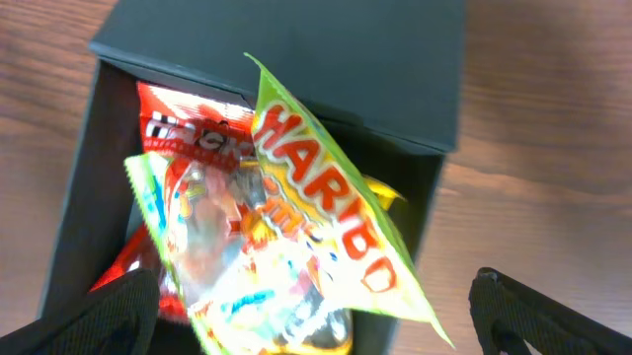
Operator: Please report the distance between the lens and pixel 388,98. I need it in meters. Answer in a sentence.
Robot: That's 0.178 m.
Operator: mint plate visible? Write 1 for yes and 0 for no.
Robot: 0
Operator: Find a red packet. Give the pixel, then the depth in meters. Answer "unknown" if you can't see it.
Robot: 193,117, 0.216 m
